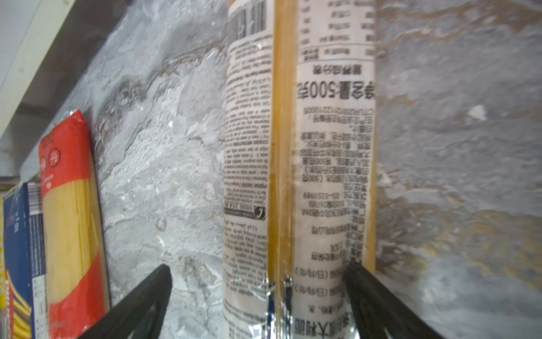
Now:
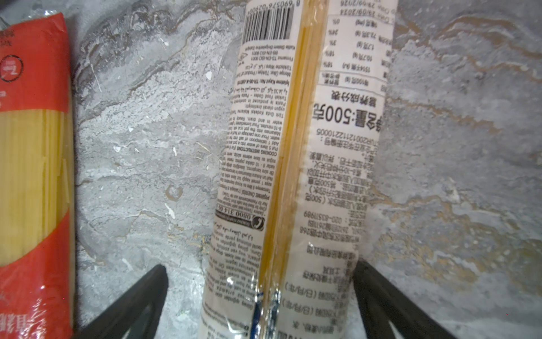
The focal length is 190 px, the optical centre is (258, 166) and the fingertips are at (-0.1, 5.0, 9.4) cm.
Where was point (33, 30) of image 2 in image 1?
[63, 127]
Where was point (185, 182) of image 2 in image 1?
[167, 214]
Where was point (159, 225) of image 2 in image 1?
[155, 253]
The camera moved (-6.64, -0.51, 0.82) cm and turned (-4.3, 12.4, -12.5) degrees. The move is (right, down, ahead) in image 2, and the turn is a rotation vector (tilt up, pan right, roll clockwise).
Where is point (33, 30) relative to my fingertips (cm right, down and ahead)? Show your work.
In image 1: (63, 127)
Lens distortion: small
Corrected for the turn = (63, 127) rotated by (4.3, -12.4, 12.5) degrees = (-35, 35)
Shift in x = -35 − 33 = -68 px
Pixels from centre = -35 − 258 = -293 px
Depth = (focal length × move right − pixels from centre × move ahead) / shift = (190 × (-6.64) − (-293) × 0.82) / (-68) = (-1261.6 − (-240.26)) / (-68) = -1021.34 / (-68) = 15.0 cm
Right of the camera ≈ -17.9 cm
Down from the camera ≈ -10.2 cm
Offset = (right, down, depth) − fingertips = (-17.9, -10.2, 15.0) − (-0.1, 5.0, 9.4) = (-17.8, -15.2, 5.6) cm
Is that point where the fingertips would close? no
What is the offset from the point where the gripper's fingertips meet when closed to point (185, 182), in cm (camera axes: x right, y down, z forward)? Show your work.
In image 1: (167, 214)
Lens distortion: small
Corrected for the turn = (167, 214) rotated by (4.3, -12.4, 12.5) degrees = (103, 177)
Shift in x = 103 − 185 = -82 px
Pixels from centre = 103 − 258 = -155 px
Depth = (focal length × move right − pixels from centre × move ahead) / shift = (190 × (-6.64) − (-155) × 0.82) / (-82) = (-1261.6 − (-127.1)) / (-82) = -1134.5 / (-82) = 13.8 cm
Right of the camera = (x − centre x) × depth / focal length = (185 − 258) × 13.8 / 190 = -5.3 cm
Down from the camera = (y − centre y) × depth / focal length = (182 − 166) × 13.8 / 190 = 1.2 cm
Offset = (right, down, depth) − fingertips = (-5.3, 1.2, 13.8) − (-0.1, 5.0, 9.4) = (-5.2, -3.8, 4.4) cm
Is that point where the fingertips would close? no
